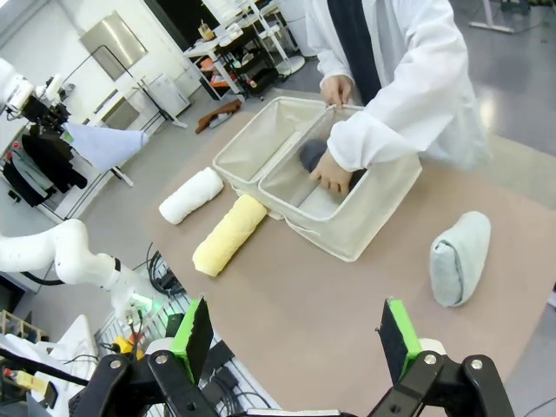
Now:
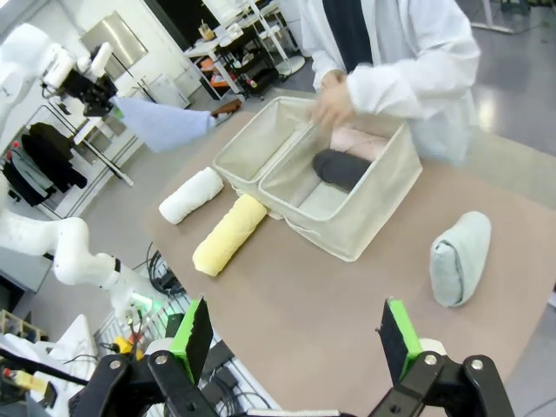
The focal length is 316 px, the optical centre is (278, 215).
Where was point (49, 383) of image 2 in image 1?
[50, 383]
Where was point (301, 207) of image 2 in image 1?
[301, 207]
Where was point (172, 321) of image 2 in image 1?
[172, 321]
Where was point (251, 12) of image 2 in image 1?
[251, 12]
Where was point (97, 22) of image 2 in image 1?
[97, 22]
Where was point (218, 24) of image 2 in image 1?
[218, 24]
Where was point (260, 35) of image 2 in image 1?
[259, 34]
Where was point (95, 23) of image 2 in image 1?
[94, 23]
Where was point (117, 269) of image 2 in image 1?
[118, 269]
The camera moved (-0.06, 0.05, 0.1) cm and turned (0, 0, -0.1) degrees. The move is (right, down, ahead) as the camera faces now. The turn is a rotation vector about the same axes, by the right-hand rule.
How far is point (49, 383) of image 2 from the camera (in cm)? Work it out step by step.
In image 1: (50, 383)
Lens distortion: too large to triangulate
Depth by eye ≈ 95.7 cm
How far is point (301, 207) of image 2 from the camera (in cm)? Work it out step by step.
In image 1: (301, 207)
Lens distortion: small
Corrected for the turn = (301, 207) rotated by (0, 0, 0.1) degrees = (301, 207)
Parallax in x = 301 - 301 = 0 px, too small to triangulate
Depth by eye ≈ 75.6 cm
